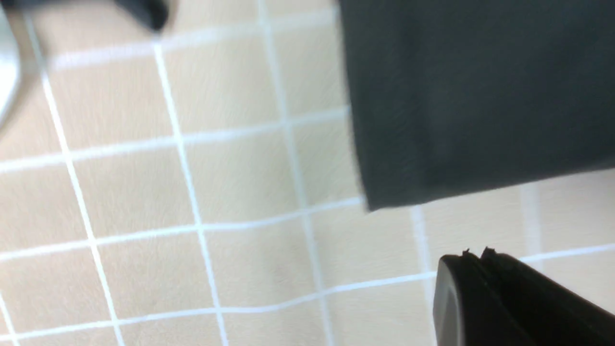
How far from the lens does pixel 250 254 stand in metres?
0.182

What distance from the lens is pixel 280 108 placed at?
16.8cm

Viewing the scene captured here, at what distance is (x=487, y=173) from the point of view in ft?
0.560

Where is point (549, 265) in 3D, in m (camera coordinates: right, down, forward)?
(0.102, 0.037, 0.185)

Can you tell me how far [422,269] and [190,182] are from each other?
103mm

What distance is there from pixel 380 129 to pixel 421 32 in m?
0.038

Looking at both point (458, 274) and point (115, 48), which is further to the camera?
point (115, 48)

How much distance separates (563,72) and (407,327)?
4.69 inches

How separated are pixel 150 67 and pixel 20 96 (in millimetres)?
53

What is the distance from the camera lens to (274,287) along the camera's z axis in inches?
7.31

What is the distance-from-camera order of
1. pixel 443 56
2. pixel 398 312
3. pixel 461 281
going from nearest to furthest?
pixel 461 281, pixel 443 56, pixel 398 312

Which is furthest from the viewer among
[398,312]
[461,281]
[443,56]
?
[398,312]

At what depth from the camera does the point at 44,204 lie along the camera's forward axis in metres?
0.177

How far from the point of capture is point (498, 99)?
0.530ft

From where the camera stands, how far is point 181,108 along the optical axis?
0.550 ft

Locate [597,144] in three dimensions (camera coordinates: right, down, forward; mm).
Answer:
(109, -13, 165)

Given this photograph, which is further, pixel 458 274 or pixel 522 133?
pixel 522 133

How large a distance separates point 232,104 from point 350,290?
0.302 ft

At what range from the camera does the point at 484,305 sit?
90 millimetres

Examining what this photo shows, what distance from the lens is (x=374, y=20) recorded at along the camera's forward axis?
15.8cm

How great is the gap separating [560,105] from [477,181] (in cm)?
4.0

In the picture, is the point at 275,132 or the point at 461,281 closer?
the point at 461,281

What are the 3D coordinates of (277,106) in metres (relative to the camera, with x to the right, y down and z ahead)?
(-0.012, -0.028, 0.168)
